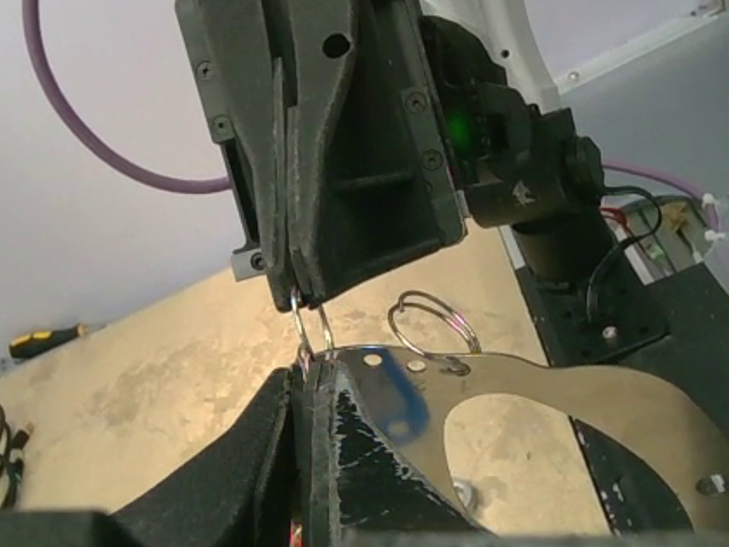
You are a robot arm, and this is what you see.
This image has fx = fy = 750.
the camera and point 674,165 more than 51 inches apart? (yes/no)
no
the camera and point 599,94 more than 60 inches apart? (yes/no)
no
the camera and point 253,392 more than 12 inches apart? (yes/no)
yes
the camera and point 645,369 more than 10 inches apart? (yes/no)
yes
the camera and point 40,475 more than 60 inches apart? (yes/no)
no
the camera and point 681,182 more than 10 inches apart? (yes/no)
yes
What depth would a depth sensor at the camera report for point 485,516? I need it in inches.
18.4 inches
Tell me the distance between point 599,94 and point 485,516. I need it in inches.
17.5 inches
